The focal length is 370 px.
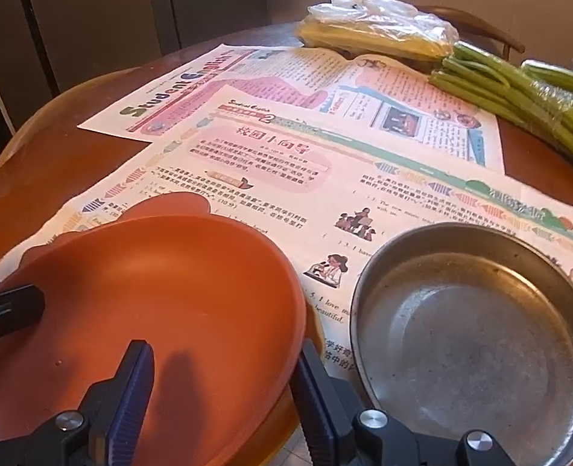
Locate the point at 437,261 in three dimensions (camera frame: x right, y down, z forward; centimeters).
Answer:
(8.1, 1.4, 18.6)

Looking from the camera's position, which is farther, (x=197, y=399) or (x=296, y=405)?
(x=197, y=399)

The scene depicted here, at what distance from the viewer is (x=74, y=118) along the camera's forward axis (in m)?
0.335

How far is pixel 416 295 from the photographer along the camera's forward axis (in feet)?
0.574

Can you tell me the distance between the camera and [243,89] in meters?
0.344

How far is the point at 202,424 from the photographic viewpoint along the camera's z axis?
4.51 inches

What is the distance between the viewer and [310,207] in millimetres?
222

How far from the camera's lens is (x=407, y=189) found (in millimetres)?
235

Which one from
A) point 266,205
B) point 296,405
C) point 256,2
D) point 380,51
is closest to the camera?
point 296,405

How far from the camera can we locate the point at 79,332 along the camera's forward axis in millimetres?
144

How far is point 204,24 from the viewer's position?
0.876 metres

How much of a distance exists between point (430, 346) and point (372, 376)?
33 mm

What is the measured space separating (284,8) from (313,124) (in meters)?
1.167

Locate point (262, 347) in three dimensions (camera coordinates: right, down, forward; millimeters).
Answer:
(-8, 43, 134)

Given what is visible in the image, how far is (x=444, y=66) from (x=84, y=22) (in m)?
0.864

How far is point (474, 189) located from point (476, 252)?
7.1 cm

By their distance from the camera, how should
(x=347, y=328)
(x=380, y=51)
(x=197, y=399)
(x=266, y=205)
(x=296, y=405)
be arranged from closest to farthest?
(x=296, y=405) → (x=197, y=399) → (x=347, y=328) → (x=266, y=205) → (x=380, y=51)

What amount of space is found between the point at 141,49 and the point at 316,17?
0.555 metres

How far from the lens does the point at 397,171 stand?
0.249m

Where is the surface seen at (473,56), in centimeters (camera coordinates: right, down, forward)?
(21.5, -19.4, 34.0)

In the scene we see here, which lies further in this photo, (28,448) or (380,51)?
(380,51)

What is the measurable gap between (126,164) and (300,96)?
0.169m

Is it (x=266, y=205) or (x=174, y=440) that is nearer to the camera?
(x=174, y=440)
